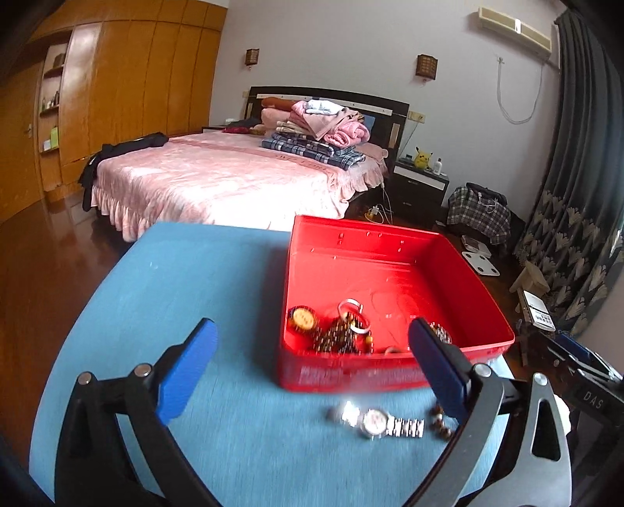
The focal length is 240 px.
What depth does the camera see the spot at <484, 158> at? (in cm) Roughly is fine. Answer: About 169 centimetres from the camera.
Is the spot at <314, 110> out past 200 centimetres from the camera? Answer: nope
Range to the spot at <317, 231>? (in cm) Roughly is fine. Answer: 35 centimetres from the camera.
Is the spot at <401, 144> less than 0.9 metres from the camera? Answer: nope
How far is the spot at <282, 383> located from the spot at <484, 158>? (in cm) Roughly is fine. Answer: Roughly 244 centimetres in a straight line.
